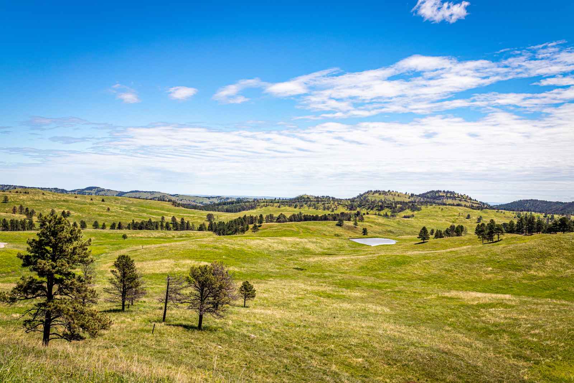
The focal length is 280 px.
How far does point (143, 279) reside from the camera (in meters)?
64.2

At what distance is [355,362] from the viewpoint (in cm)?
2683

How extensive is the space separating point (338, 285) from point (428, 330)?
107ft

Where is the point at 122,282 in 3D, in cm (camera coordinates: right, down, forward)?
(-2371, 1309, 4012)

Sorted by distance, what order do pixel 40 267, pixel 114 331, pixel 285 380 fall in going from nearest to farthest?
pixel 40 267 → pixel 285 380 → pixel 114 331

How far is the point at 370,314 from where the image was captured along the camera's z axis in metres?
45.8

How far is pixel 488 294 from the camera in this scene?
57.2 meters

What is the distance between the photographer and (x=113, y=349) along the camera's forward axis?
22641 mm

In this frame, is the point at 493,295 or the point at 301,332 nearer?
the point at 301,332

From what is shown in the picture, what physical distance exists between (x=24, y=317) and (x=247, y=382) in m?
30.9

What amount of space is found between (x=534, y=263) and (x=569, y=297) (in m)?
19.3

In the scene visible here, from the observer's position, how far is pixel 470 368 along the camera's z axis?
1046 inches

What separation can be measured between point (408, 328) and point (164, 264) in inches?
2479

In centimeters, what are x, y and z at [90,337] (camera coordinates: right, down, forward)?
(-1862, 1388, 2639)

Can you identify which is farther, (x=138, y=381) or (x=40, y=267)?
(x=40, y=267)

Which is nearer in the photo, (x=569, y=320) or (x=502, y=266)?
(x=569, y=320)

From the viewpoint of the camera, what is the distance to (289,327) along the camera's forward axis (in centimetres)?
3628

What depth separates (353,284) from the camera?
70938mm

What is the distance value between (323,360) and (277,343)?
5791 millimetres

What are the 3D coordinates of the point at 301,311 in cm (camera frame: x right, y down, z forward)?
(245, 1968, 4584)

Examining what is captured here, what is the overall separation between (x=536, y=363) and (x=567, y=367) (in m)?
2.21

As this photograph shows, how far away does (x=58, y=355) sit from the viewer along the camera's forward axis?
15.8 meters

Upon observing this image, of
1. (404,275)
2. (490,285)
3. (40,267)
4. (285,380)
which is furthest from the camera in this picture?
(404,275)
